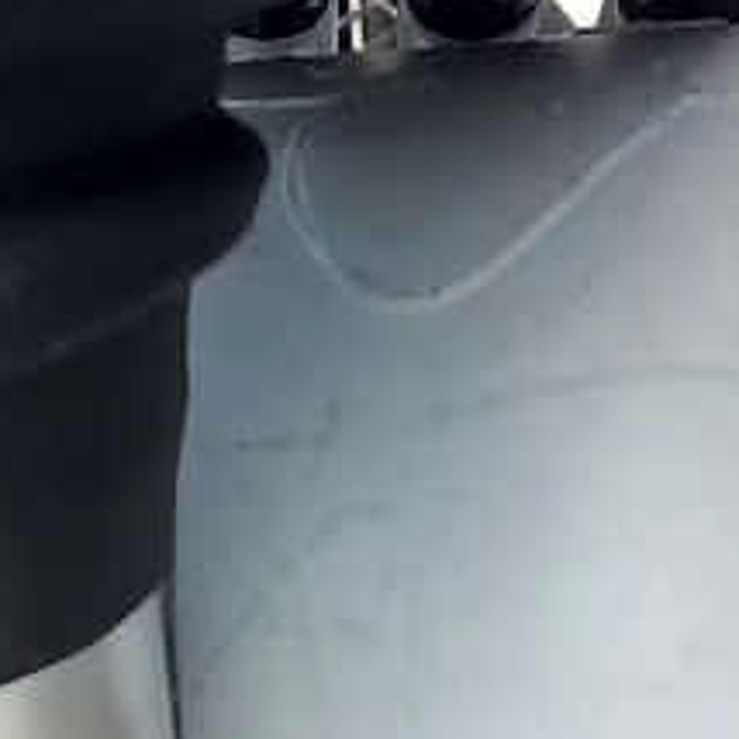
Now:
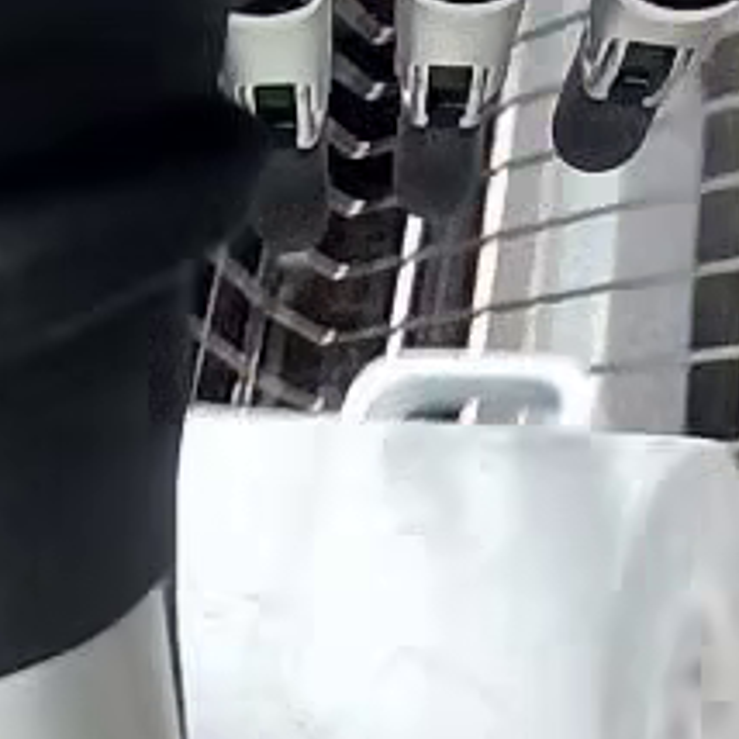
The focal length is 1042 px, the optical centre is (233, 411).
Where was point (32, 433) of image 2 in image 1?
on the gripper
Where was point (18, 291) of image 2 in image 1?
on the gripper
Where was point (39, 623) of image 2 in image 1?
on the gripper
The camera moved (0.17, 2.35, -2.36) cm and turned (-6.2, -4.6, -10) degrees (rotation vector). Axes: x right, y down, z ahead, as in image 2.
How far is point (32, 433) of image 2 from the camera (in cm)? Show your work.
Same point in image 1: it moves with the camera, so can't triangulate
Depth ≈ 5.9 cm
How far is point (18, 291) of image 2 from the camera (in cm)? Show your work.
Same point in image 1: it moves with the camera, so can't triangulate
Depth ≈ 5.3 cm
